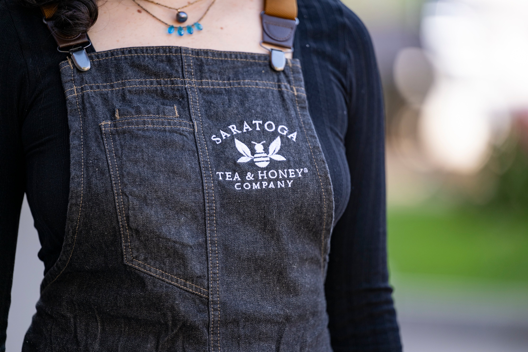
1. The apron chest pocket: how wide? [inches] Number only.
3.5
2. Okay, and how long is the apron chest pocket? [inches] Number only.
7.4
3. Quick check: how far is the apron chest pocket @ (158, 194) from the white embroidered bee @ (260, 152)? [inches] Number only.
4.7
